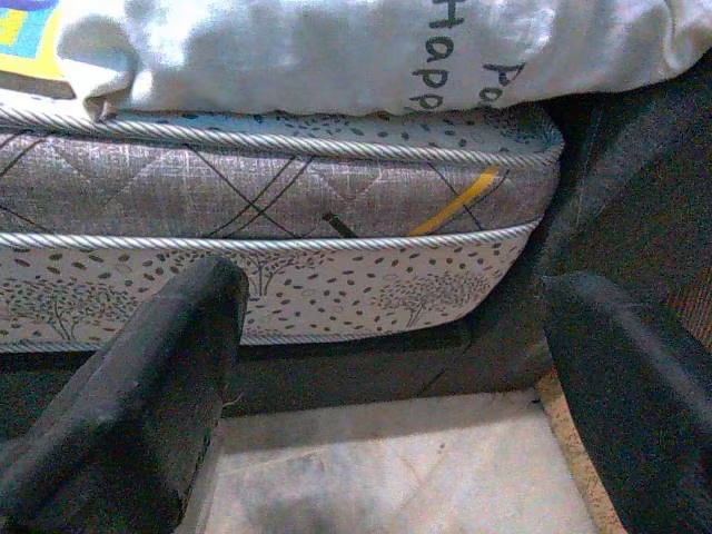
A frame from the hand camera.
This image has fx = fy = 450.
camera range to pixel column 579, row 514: 619mm.
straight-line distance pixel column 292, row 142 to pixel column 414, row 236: 113mm.
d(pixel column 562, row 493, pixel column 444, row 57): 624mm.
